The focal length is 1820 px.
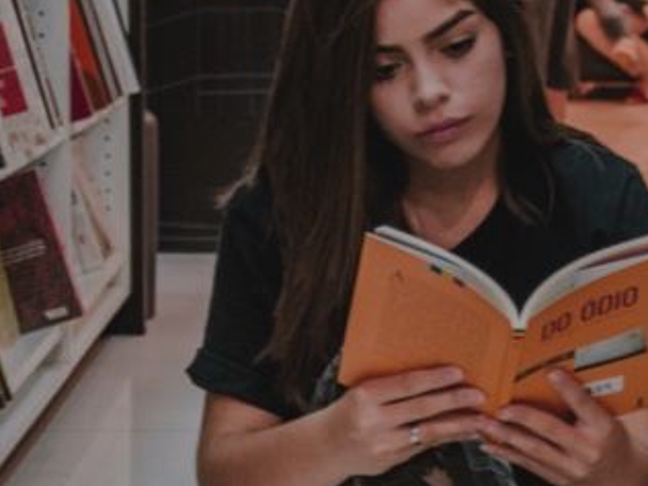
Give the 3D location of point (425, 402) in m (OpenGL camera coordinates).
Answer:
(0.08, -0.12, -1.40)

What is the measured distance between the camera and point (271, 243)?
1.66m

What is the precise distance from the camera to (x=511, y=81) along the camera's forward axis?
1.65 metres

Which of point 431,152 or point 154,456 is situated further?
point 154,456

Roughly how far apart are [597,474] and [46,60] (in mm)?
2130

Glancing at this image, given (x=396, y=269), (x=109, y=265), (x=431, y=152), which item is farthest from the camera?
(x=109, y=265)

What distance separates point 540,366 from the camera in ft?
4.54

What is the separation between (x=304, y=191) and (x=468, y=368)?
1.00 ft

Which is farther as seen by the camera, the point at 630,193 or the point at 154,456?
the point at 154,456

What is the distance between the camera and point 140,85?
4.09m

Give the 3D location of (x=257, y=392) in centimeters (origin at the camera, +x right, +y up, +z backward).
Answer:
(-6, -13, -164)

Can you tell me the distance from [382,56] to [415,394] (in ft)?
1.01

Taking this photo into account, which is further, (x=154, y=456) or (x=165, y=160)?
(x=165, y=160)

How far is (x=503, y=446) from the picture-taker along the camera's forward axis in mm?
1428

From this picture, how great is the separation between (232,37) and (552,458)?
357 cm

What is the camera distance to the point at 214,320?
1663mm

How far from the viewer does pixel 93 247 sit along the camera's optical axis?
382 cm

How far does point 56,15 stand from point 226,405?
1884mm

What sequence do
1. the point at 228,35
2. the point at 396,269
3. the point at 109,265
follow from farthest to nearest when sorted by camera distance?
the point at 228,35 > the point at 109,265 > the point at 396,269

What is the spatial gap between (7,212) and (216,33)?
1.96 meters

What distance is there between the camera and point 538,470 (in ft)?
4.77

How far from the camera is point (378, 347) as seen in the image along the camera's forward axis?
140 cm

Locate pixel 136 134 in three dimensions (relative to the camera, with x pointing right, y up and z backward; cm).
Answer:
(-42, 24, -414)
